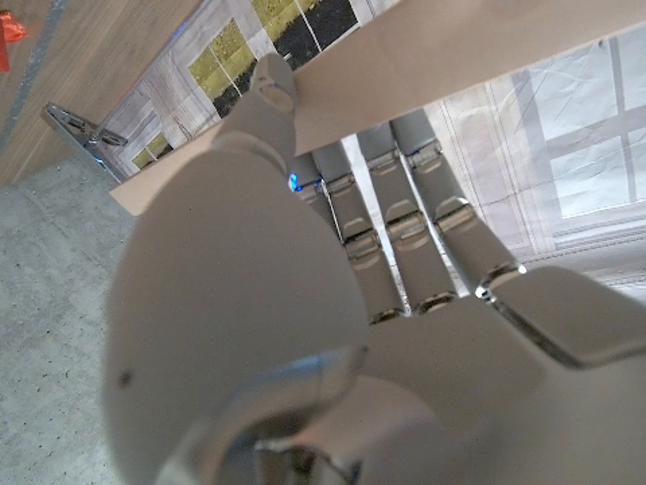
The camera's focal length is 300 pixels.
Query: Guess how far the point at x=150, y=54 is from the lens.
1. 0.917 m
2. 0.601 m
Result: 2
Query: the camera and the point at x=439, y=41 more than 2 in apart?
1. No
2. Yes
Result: 2
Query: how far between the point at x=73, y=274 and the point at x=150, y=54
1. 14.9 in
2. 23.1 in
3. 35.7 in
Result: 2
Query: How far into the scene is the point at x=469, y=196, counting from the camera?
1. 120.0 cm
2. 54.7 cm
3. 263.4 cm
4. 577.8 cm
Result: 2
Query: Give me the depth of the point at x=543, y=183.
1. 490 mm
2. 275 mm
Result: 1
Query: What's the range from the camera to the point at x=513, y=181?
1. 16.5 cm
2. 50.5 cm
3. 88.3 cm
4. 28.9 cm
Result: 2
